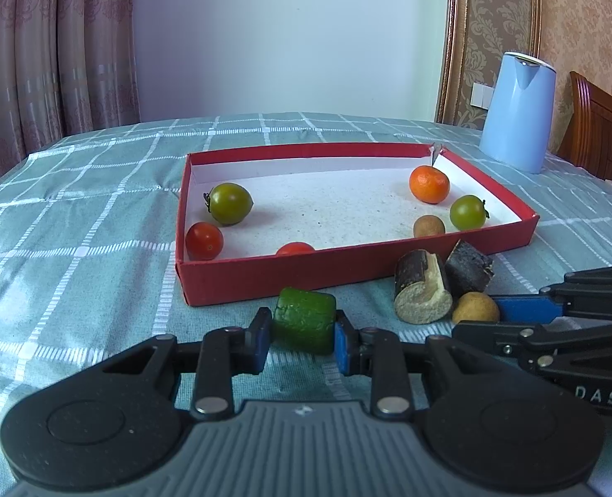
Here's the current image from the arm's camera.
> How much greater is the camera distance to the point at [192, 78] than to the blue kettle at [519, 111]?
The range offset of the point at [192, 78] beyond the blue kettle at [519, 111] is 598 millimetres.
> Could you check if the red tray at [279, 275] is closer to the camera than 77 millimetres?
no
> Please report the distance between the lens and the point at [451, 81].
The distance between the camera and the point at [451, 81] comes out to 879 millimetres.
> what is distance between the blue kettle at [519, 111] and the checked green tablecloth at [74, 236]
Measured point to point, the blue kettle at [519, 111] and the checked green tablecloth at [74, 236] are 694 millimetres apart.
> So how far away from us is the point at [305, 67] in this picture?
The estimated depth of the point at [305, 67] from the camera is 1005 millimetres.
